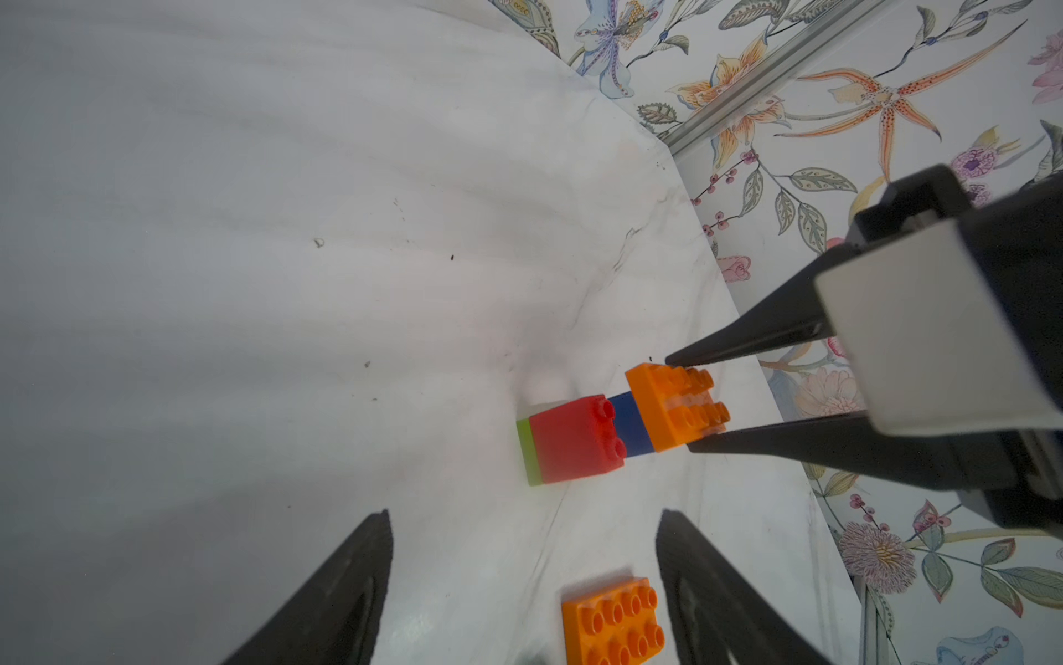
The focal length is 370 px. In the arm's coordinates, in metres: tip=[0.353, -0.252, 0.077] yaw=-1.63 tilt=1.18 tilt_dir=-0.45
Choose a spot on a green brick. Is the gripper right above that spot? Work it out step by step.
Green brick: at (529, 453)
Going straight down, the gripper lands at: (401, 547)
Error right in the picture ≈ 0.059 m
Error up in the picture ≈ 0.041 m
Picture right, in the arm's axes = (cos(yaw), sin(yaw)) = (cos(-1.63), sin(-1.63)) = (-0.059, -0.998)
Picture up, in the arm's axes = (-sin(yaw), cos(yaw)) = (0.998, -0.059)
Move = error right × picture right + error up × picture up = 0.059 × (-0.059, -0.998) + 0.041 × (0.998, -0.059) = (0.037, -0.061) m
Target = tip + move = (0.353, -0.252) + (0.037, -0.061) = (0.390, -0.313) m
Distance to move = √(0.037² + (-0.061)²) = 0.071 m
Lined up (within 0.02 m)? 0.071 ≥ 0.02, so no
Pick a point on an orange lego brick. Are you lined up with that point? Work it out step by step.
Orange lego brick: at (681, 414)
Going straight down, the gripper lands at: (401, 547)
Error right in the picture ≈ 0.058 m
Error up in the picture ≈ 0.038 m
Picture right, in the arm's axes = (cos(yaw), sin(yaw)) = (cos(-1.63), sin(-1.63)) = (-0.059, -0.998)
Picture up, in the arm's axes = (-sin(yaw), cos(yaw)) = (0.998, -0.059)
Move = error right × picture right + error up × picture up = 0.058 × (-0.059, -0.998) + 0.038 × (0.998, -0.059) = (0.035, -0.060) m
Target = tip + move = (0.353, -0.252) + (0.035, -0.060) = (0.388, -0.312) m
Distance to move = √(0.035² + (-0.060)²) = 0.069 m
Lined up (within 0.02 m)? 0.069 ≥ 0.02, so no
